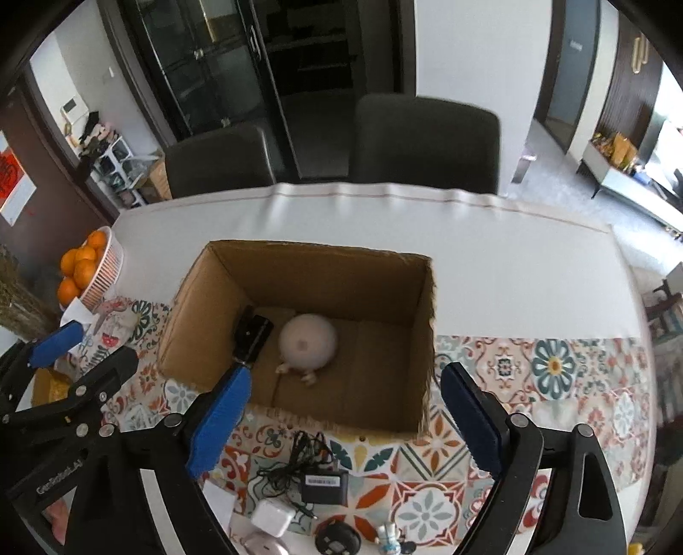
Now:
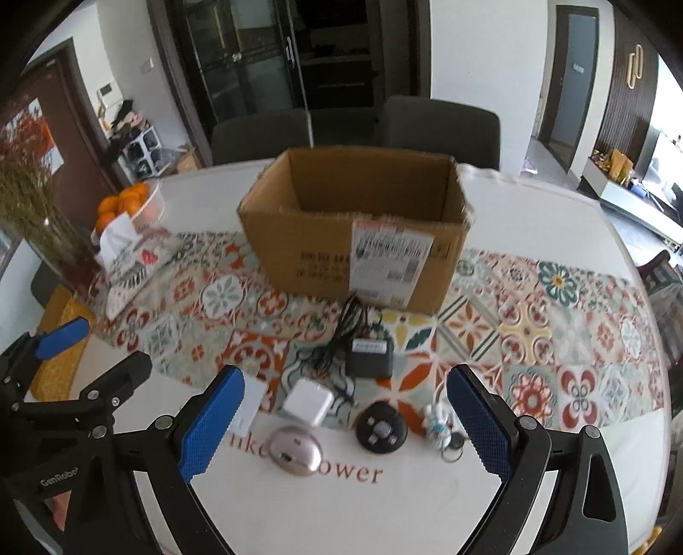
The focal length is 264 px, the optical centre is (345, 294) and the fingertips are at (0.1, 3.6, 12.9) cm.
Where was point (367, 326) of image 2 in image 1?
[324, 446]
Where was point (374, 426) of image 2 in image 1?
[329, 543]
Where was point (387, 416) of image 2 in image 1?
[341, 538]
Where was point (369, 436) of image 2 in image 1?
[326, 550]
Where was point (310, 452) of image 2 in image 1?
[279, 551]
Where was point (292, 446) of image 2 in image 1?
[263, 550]
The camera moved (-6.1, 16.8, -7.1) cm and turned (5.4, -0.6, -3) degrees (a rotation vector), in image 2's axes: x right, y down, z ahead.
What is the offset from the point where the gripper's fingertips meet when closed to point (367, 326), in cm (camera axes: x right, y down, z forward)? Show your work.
In image 1: (324, 446)
Lens distortion: too large to triangulate
Depth ≈ 33.3 cm
Right of the camera = (x - centre x) · depth / focal length = (367 - 345) · 33.3 / 264 = 2.8 cm
Down from the camera = (y - centre y) · depth / focal length = (326 - 294) · 33.3 / 264 = 4.0 cm
Offset = (right, down, depth) - fingertips = (2.8, 4.0, 33.3) - (0.1, 3.6, 12.9) = (2.7, 0.4, 20.4) cm
Between the fingers? no
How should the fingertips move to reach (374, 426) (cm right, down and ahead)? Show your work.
In image 1: (329, 543)
Lens distortion: too large to triangulate
Depth ≈ 24.2 cm
Right of the camera ≈ 2.9 cm
Down from the camera ≈ 13.4 cm
Offset = (right, down, depth) - fingertips = (2.9, 13.4, 24.2) - (0.1, 3.6, 12.9) = (2.8, 9.8, 11.3) cm
Between the fingers? no
